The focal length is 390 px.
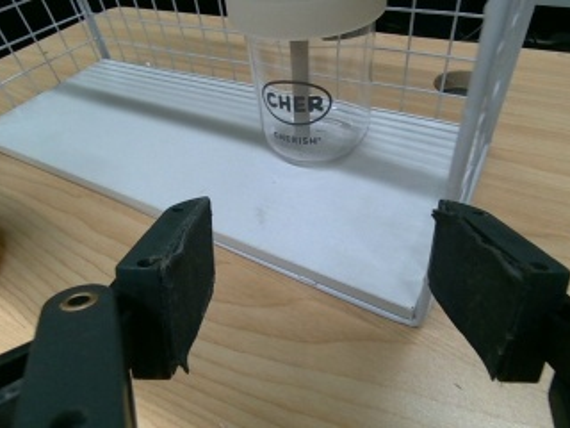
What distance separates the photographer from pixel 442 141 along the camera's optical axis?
0.832 feet

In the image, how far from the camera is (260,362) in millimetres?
180

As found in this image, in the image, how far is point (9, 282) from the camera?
23.5cm

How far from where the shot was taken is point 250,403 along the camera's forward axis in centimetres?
16.9

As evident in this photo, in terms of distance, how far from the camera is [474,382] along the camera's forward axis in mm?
162

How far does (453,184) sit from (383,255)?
0.10 m

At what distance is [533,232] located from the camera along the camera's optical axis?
212 millimetres

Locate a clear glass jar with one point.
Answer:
(310, 98)

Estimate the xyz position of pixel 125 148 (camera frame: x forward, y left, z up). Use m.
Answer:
(0.292, 0.119, 0.049)

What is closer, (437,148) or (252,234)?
(252,234)

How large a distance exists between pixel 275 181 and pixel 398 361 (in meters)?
0.13

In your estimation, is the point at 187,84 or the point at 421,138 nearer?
the point at 421,138

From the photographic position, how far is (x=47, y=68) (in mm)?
461

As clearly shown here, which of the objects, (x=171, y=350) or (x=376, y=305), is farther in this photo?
(x=376, y=305)

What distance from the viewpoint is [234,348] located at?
0.614ft

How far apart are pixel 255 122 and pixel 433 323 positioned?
0.624 ft

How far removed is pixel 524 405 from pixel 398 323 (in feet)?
0.19

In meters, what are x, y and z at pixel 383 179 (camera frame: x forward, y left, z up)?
(0.234, -0.060, 0.021)
